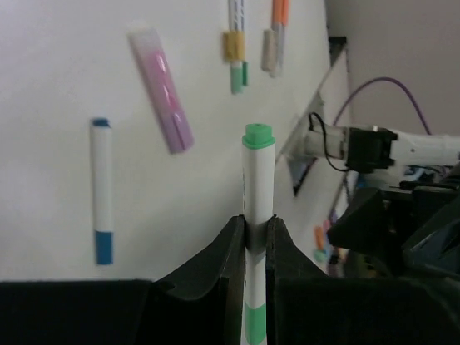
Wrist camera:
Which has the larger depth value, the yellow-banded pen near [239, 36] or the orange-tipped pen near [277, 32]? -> The orange-tipped pen
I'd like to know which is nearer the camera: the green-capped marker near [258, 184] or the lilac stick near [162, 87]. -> The green-capped marker
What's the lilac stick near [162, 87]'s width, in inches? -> ~1.0in
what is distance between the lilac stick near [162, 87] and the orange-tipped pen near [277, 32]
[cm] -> ~25.3cm
